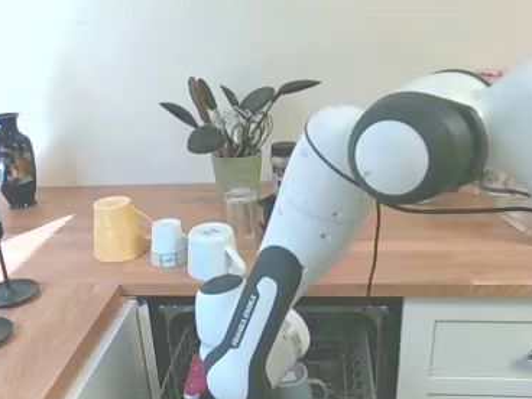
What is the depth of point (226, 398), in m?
0.773
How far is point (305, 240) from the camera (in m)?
0.678
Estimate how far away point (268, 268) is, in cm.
68.9
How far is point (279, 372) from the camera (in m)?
0.772
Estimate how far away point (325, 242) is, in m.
0.678
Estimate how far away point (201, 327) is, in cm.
86.3
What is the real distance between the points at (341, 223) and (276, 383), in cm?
23.9
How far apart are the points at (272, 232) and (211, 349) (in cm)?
25.3
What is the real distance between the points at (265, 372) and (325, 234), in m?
0.198
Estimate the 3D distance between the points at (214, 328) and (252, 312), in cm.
14.9
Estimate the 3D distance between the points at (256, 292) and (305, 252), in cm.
8.0
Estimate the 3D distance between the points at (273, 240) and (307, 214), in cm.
5.3
